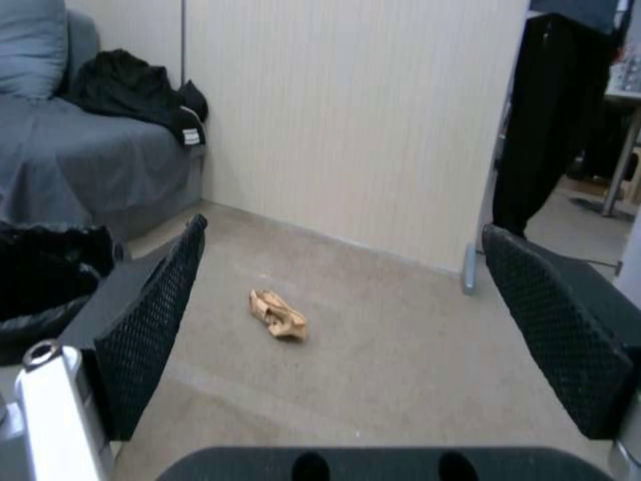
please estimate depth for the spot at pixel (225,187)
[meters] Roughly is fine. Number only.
1.51
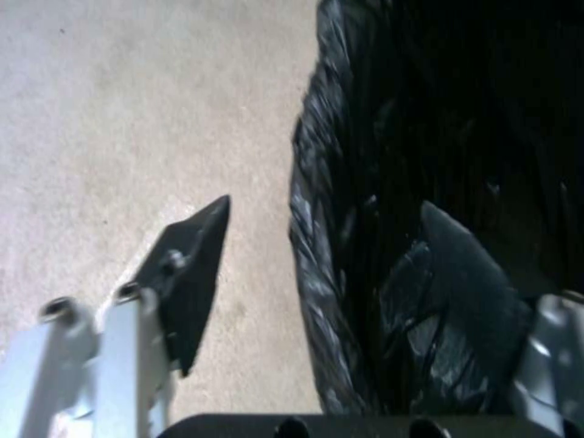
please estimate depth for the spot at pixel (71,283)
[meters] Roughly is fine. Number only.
0.39
